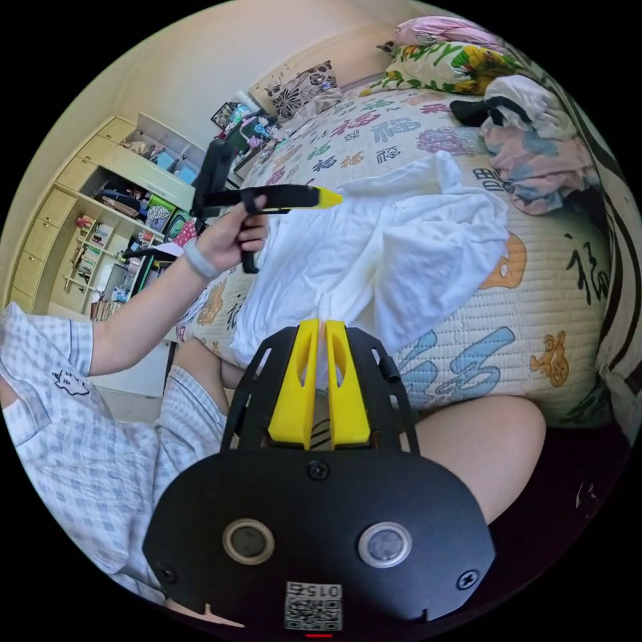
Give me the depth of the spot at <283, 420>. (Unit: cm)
The spot at <283, 420> lies at roughly 6.3 cm from the camera.
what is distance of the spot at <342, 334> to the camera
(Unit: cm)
From the lens, the spot at <342, 334> is about 10.6 cm away.
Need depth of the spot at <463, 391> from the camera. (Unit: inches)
From the viewpoint of this photo, the spot at <463, 391> is 5.7 in away.
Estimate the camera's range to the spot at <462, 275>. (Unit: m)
The range from the camera to the spot at <462, 275> is 0.144 m.
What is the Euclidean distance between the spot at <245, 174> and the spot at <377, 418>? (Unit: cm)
Going straight from the spot at <245, 174> to the spot at <377, 418> covers 224.8 cm.
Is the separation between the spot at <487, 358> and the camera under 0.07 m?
No.
